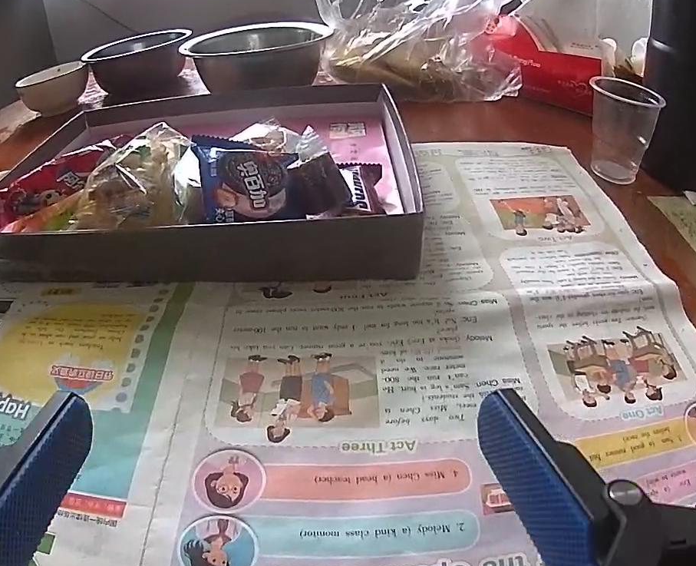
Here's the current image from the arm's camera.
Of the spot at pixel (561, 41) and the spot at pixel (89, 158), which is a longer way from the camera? The spot at pixel (561, 41).
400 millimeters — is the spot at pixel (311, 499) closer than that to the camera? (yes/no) Yes.
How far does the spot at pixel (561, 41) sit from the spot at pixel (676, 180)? 215 millimeters.
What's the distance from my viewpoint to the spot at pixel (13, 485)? 64 millimeters.
